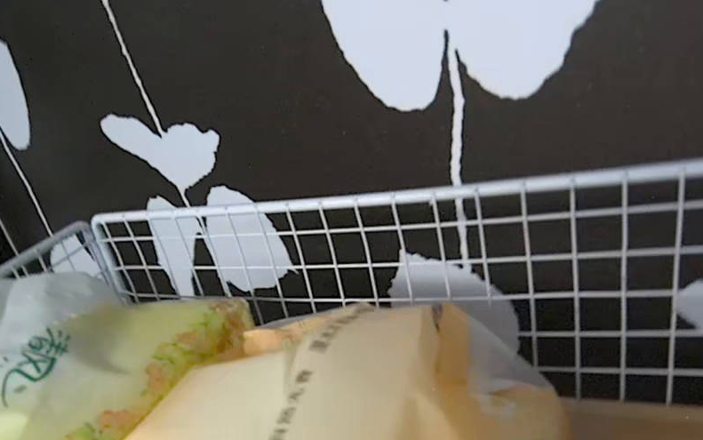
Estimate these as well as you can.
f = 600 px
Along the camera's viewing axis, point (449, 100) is 12.3 inches out.
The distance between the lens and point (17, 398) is 5.5 inches.
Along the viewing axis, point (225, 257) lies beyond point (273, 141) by 2.5 inches.
